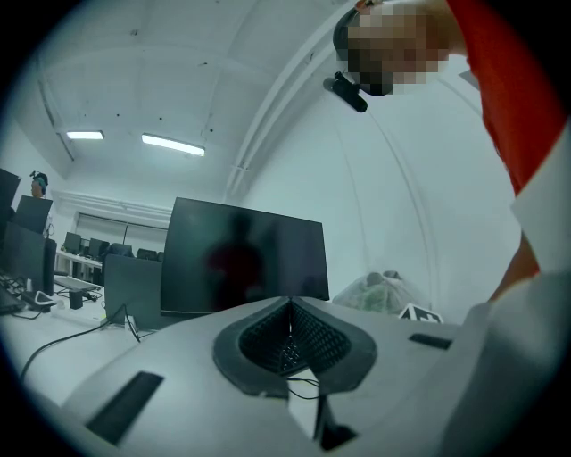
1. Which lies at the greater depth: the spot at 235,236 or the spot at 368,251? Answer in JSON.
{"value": "spot at 368,251"}
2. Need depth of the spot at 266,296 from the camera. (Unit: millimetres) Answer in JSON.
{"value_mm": 432}
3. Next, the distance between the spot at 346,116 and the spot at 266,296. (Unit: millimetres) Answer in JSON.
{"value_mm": 1340}
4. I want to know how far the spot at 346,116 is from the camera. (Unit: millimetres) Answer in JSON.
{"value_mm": 852}
